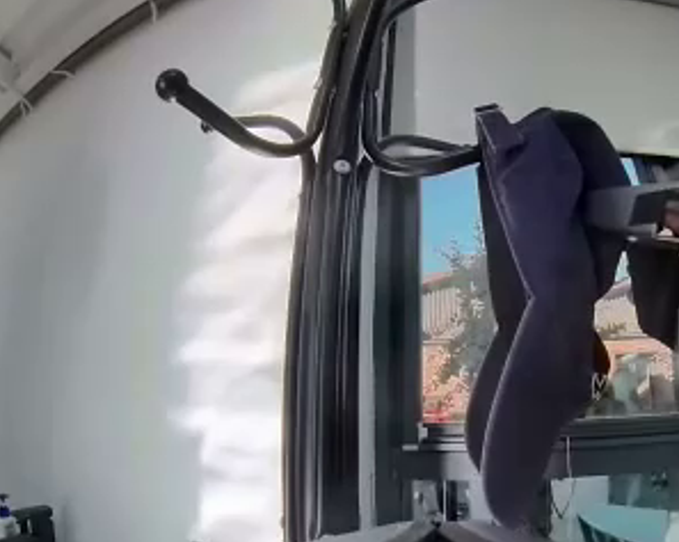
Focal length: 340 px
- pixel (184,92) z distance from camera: 22.3 cm.
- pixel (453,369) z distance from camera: 66.6 cm.
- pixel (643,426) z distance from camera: 46.2 cm.
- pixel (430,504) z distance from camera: 60.6 cm.
